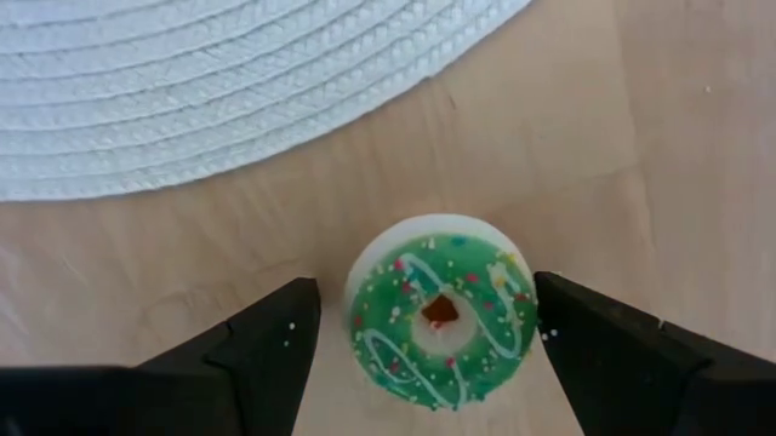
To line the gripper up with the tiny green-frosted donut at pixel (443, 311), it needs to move 0.2 cm right.
